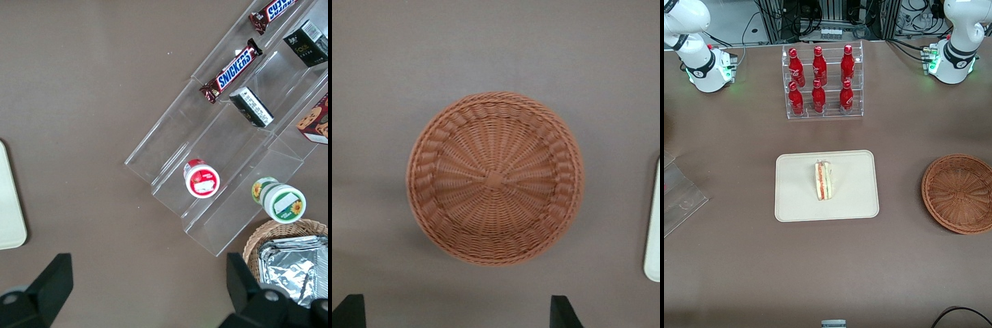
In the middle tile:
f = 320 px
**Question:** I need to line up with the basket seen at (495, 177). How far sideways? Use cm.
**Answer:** 3.6 right

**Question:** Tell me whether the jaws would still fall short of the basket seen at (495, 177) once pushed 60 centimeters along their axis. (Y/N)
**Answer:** N

